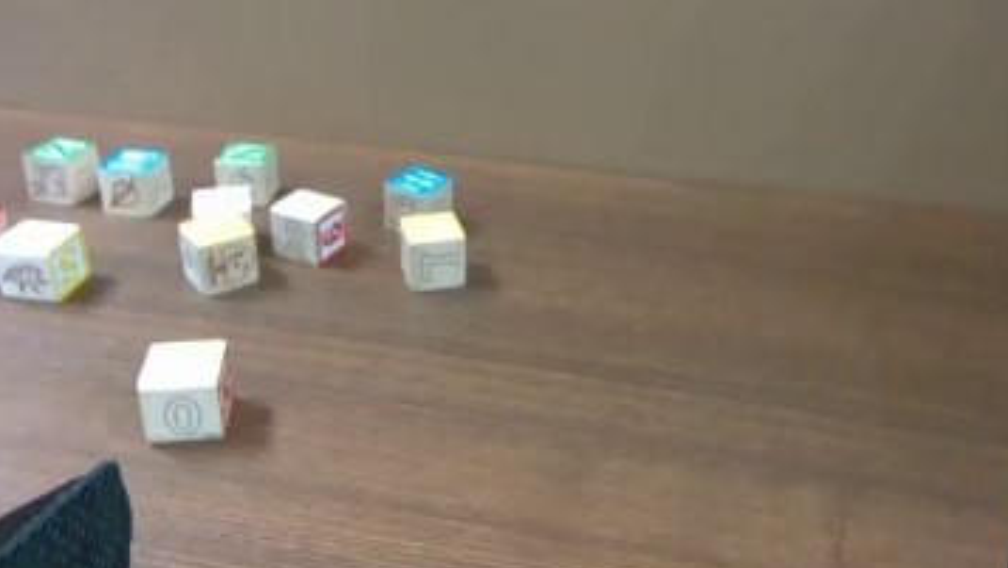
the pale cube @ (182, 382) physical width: 0.034 m.
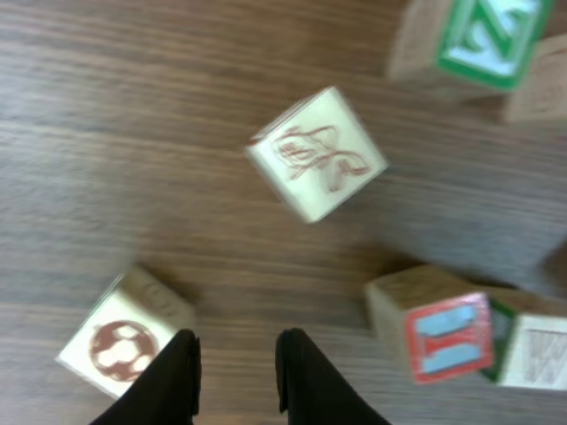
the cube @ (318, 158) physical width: 0.032 m.
